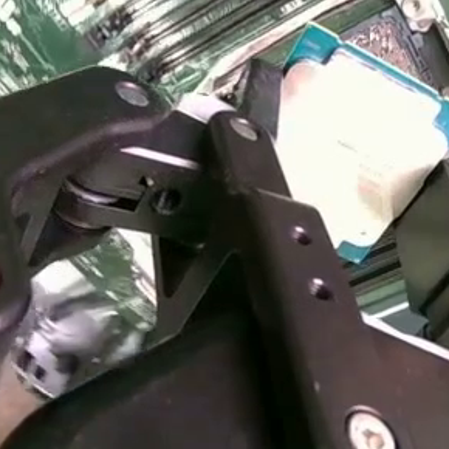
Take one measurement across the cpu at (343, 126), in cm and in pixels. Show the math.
Real size ~ 4.5 cm
Opposite edges: (285, 76), (417, 191)
Size in pixels = sqrt((417 - 285)**2 + (191 - 76)**2) = 175 px
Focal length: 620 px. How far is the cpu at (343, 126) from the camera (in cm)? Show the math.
Distance = focal length * real size / size in pixels = 620 * 4.5 / 175 = 15.9 cm
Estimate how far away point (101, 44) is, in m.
0.20
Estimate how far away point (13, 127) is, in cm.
8.5
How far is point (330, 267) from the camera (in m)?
0.09
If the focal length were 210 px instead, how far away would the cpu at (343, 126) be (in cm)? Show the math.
Distance = focal length * real size / size in pixels = 210 * 4.5 / 175 = 5.4 cm
